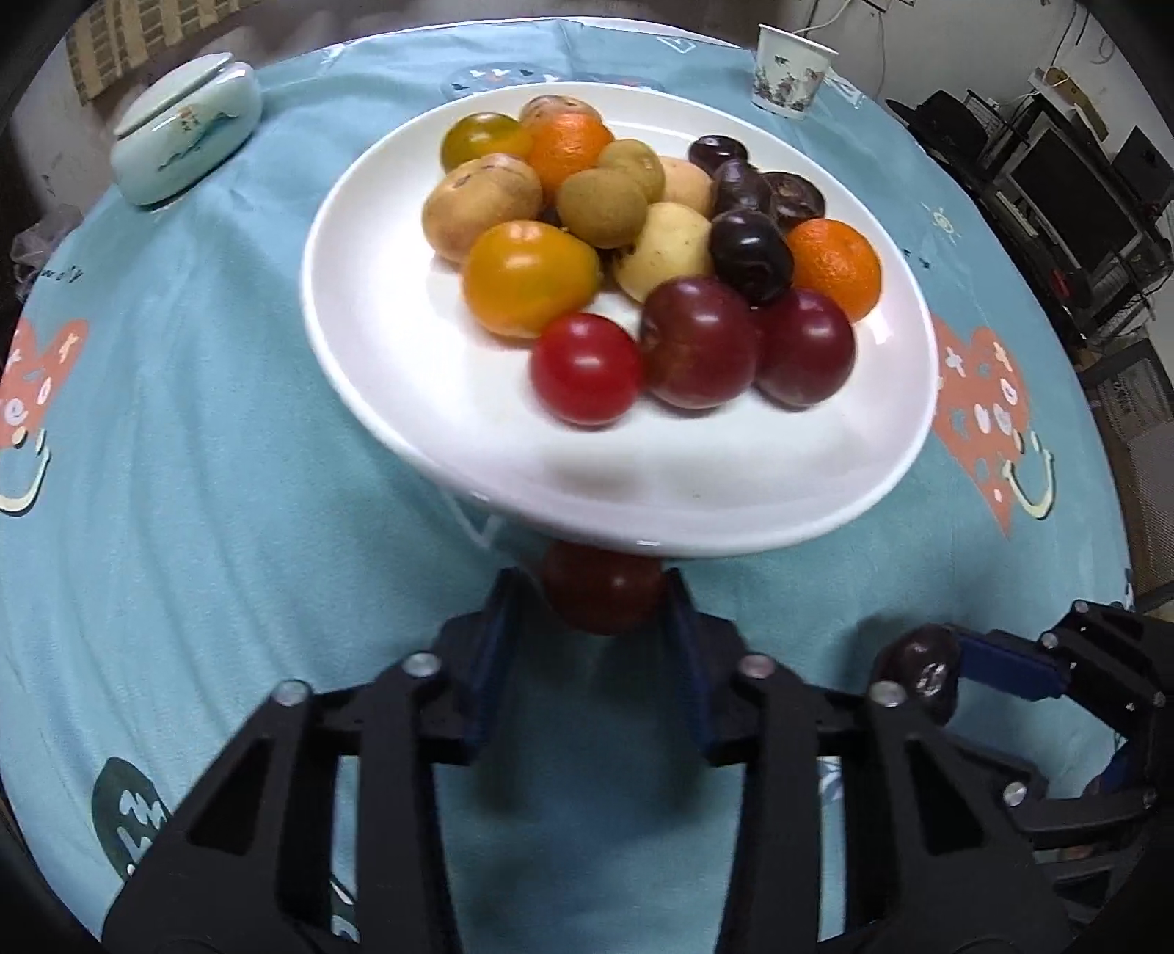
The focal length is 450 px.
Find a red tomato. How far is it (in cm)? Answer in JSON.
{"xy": [585, 362], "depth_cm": 11.6}
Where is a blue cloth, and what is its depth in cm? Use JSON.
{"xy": [218, 538], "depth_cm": 11.2}
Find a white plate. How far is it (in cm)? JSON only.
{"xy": [743, 478], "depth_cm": 13.5}
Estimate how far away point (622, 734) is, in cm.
11.2
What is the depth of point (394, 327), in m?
0.135
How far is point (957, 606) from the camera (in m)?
0.139
